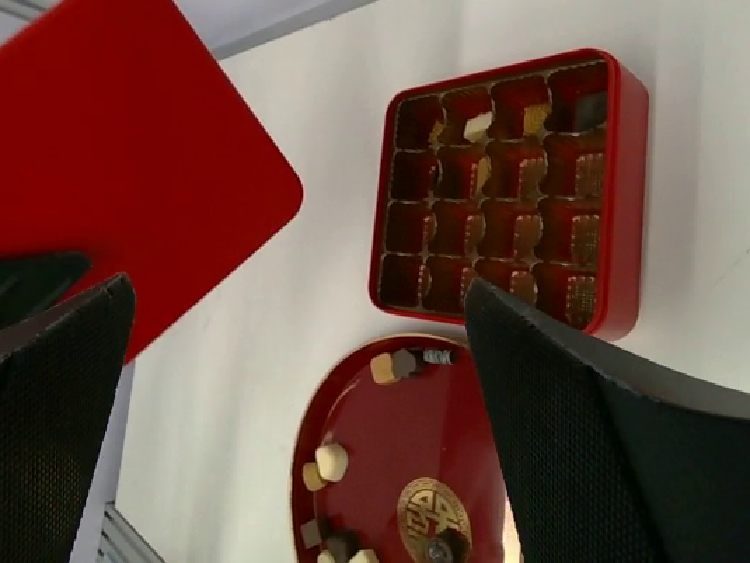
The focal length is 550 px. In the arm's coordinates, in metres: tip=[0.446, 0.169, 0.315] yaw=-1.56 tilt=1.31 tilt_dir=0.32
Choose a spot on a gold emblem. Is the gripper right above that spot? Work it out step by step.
Gold emblem: pixel (428, 507)
Spot straight below the gripper: (660, 348)
Offset right in the picture ≈ -0.185 m
Offset up in the picture ≈ -0.115 m
Picture right, in the arm's axes = (cos(yaw), sin(yaw)) = (cos(-1.56), sin(-1.56)) = (0.011, -1.000)
Picture up, in the arm's axes = (-sin(yaw), cos(yaw)) = (1.000, 0.011)
Move = offset right × picture right + offset up × picture up = -0.185 × (0.011, -1.000) + (-0.115) × (1.000, 0.011) = (-0.117, 0.184) m
Goal = tip + move = (0.446, 0.169) + (-0.117, 0.184) = (0.329, 0.353) m
Length of the move = √((-0.117)² + 0.184²) = 0.218 m
Lined up (within 0.02 m)? 0.218 ≥ 0.02, so no
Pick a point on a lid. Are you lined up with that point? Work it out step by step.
Lid: pixel (98, 138)
Spot straight below the gripper: (660, 348)
Offset right in the picture ≈ -0.156 m
Offset up in the picture ≈ 0.100 m
Picture right, in the arm's axes = (cos(yaw), sin(yaw)) = (cos(-1.56), sin(-1.56)) = (0.011, -1.000)
Picture up, in the arm's axes = (-sin(yaw), cos(yaw)) = (1.000, 0.011)
Move = offset right × picture right + offset up × picture up = -0.156 × (0.011, -1.000) + 0.100 × (1.000, 0.011) = (0.098, 0.157) m
Goal = tip + move = (0.446, 0.169) + (0.098, 0.157) = (0.544, 0.326) m
Length of the move = √(0.098² + 0.157²) = 0.185 m
Lined up (within 0.02 m)? 0.185 ≥ 0.02, so no
